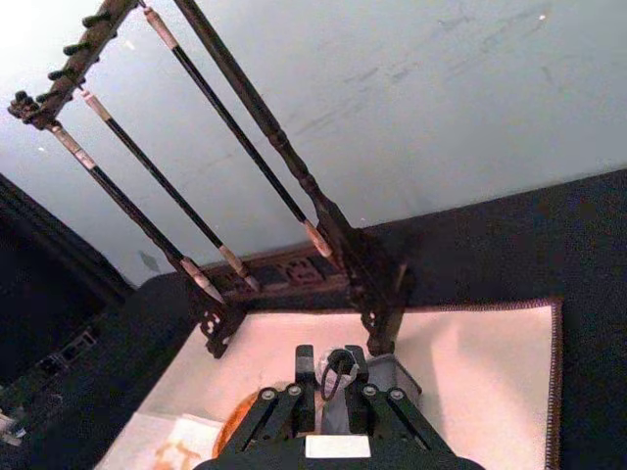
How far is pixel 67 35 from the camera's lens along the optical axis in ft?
1.739

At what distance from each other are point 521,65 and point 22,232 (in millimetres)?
1100

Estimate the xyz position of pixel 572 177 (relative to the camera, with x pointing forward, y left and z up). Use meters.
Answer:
(0.371, -0.254, 0.056)

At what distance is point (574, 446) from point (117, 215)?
86.6cm

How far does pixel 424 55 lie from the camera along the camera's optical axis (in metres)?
0.354

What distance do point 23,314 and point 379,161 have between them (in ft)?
3.182

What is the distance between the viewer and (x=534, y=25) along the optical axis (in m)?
0.304

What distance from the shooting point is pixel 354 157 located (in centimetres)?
46.6

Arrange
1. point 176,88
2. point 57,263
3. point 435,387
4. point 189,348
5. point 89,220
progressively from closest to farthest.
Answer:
point 435,387 → point 176,88 → point 189,348 → point 89,220 → point 57,263

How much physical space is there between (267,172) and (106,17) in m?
0.153

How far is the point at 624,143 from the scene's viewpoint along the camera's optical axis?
0.333 m

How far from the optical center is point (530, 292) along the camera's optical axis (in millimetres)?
304

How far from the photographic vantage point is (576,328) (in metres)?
0.262

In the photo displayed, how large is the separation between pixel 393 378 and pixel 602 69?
0.961ft

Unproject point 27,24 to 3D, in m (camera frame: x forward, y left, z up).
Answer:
(0.549, 0.406, 0.302)

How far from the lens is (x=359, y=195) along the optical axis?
0.502 m

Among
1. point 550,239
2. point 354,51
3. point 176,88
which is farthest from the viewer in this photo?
point 176,88

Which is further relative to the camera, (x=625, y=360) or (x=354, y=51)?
(x=354, y=51)

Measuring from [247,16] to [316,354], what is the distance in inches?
14.09

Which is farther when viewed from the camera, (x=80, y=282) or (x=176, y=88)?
(x=80, y=282)

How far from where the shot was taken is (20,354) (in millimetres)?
927

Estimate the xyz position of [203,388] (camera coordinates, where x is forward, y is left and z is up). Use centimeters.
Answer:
(47.1, 13.2, -18.8)

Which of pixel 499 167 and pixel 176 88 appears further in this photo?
pixel 176 88
